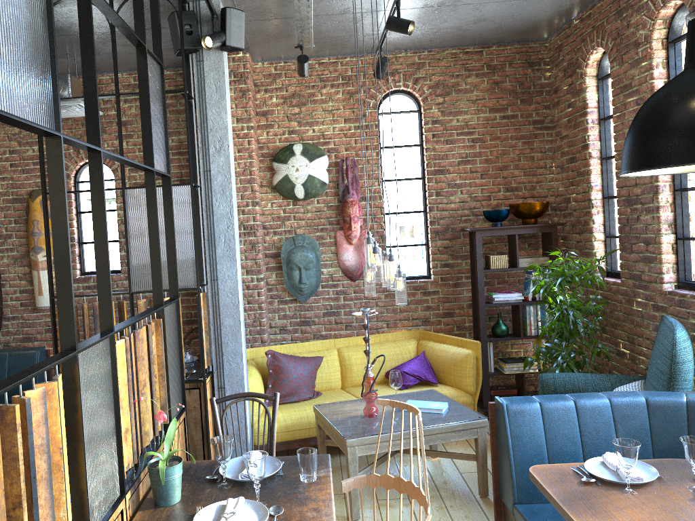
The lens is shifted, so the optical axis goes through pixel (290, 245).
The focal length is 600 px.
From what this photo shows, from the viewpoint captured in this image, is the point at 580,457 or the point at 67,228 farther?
the point at 580,457

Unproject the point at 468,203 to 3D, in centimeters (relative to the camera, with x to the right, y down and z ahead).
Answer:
(163, -38, 547)

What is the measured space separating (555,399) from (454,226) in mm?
2659

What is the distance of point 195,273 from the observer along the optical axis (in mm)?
3803

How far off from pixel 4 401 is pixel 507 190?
4.93m

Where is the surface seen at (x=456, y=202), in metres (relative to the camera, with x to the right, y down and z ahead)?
(1.52, -0.39, 5.47)

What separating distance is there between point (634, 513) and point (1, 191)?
5.46 metres

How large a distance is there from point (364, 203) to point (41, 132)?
4026 millimetres

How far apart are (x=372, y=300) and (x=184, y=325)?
1.77m

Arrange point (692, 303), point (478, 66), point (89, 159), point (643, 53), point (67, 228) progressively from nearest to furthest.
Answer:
point (67, 228)
point (89, 159)
point (692, 303)
point (643, 53)
point (478, 66)

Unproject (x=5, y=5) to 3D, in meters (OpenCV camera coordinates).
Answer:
(-0.74, -0.62, 1.55)

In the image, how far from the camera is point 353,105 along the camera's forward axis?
18.0ft

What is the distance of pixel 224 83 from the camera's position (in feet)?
13.2

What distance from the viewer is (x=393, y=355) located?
17.2ft

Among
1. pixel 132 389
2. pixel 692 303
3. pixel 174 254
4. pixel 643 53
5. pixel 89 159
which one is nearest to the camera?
pixel 89 159

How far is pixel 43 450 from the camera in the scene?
1.61 m

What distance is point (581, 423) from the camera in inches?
116

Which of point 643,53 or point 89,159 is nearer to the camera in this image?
point 89,159

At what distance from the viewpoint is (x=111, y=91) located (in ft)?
18.2

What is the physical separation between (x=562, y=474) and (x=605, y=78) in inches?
134

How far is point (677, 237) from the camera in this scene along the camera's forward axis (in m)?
3.82

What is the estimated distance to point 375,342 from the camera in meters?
5.41

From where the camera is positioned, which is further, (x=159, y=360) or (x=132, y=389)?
(x=159, y=360)
